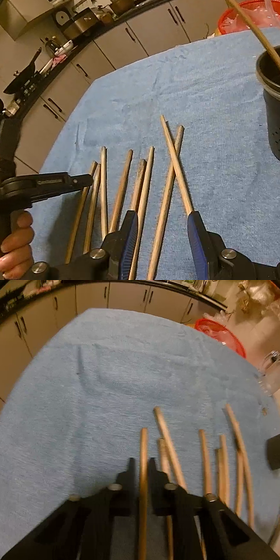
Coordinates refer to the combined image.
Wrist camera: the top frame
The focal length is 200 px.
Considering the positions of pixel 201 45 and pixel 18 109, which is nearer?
pixel 201 45

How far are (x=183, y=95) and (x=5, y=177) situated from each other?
284mm

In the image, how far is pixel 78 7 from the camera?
1750 mm

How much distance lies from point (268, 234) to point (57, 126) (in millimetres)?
1235

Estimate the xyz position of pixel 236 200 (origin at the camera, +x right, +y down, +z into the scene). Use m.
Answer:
(0.094, 0.058, 0.170)

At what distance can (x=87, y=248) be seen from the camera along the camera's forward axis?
22.5 centimetres

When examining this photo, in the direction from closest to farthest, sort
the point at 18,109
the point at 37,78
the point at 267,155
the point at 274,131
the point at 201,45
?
the point at 274,131, the point at 267,155, the point at 201,45, the point at 18,109, the point at 37,78

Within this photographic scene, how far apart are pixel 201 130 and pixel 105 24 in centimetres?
157.7

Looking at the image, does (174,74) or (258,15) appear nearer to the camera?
(174,74)

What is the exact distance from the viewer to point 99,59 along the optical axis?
1.57 m

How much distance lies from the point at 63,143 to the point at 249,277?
0.47 meters

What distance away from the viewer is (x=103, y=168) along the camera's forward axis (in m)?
0.31

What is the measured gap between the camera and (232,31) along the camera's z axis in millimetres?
529

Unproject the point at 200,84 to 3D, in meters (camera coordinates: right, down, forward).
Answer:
(0.100, -0.096, 0.320)

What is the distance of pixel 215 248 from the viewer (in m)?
0.08

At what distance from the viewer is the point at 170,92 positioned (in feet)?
1.15

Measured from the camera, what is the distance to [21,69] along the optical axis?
145.9cm

